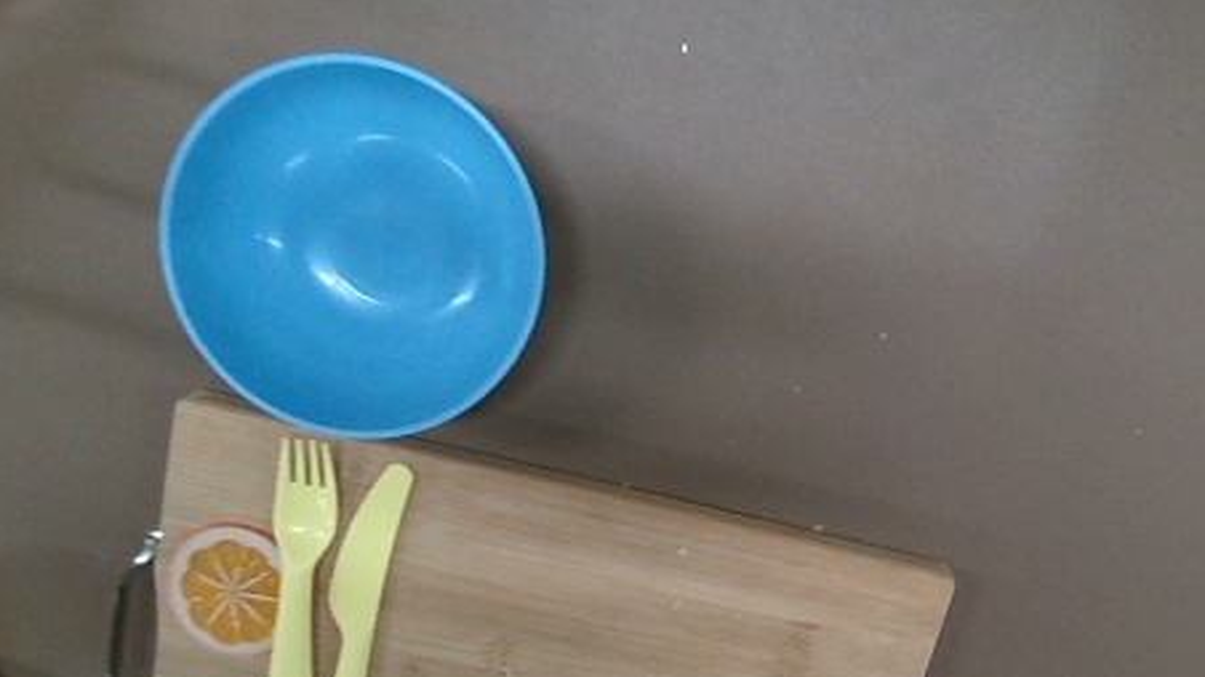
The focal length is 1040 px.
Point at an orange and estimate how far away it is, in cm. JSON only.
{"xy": [225, 569], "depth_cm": 43.1}
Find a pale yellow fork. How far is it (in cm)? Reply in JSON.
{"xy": [302, 515], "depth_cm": 42.1}
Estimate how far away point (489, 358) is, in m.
0.382
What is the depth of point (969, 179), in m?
0.404
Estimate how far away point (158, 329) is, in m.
0.422
